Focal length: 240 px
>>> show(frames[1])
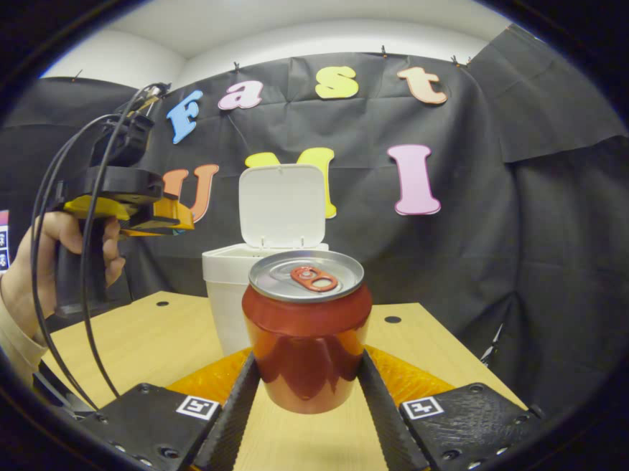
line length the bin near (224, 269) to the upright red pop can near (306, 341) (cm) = 27.0
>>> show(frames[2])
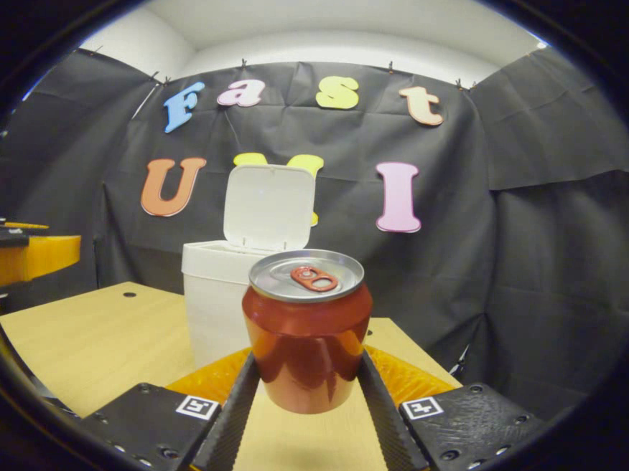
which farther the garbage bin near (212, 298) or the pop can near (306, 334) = garbage bin
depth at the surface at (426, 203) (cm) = 77.5
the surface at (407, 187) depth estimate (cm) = 78.2
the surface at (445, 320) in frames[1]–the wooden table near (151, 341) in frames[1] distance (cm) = 101.9
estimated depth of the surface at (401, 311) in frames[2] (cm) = 79.0
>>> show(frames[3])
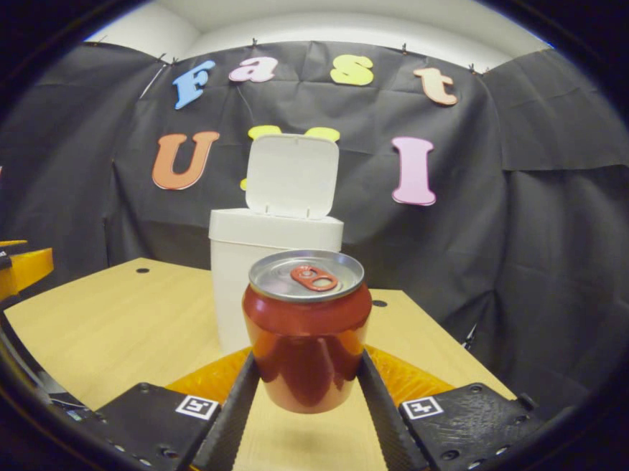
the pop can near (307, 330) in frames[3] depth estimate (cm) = 8.2
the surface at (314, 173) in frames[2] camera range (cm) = 82.8
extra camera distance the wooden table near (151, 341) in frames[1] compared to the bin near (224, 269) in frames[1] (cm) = 13.6
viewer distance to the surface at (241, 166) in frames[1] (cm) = 87.5
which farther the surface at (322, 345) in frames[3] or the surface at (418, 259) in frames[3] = surface at (418, 259) in frames[3]
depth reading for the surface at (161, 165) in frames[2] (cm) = 83.9
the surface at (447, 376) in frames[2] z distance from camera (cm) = 36.6
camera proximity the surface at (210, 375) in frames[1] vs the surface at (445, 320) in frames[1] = surface at (210, 375) in frames[1]
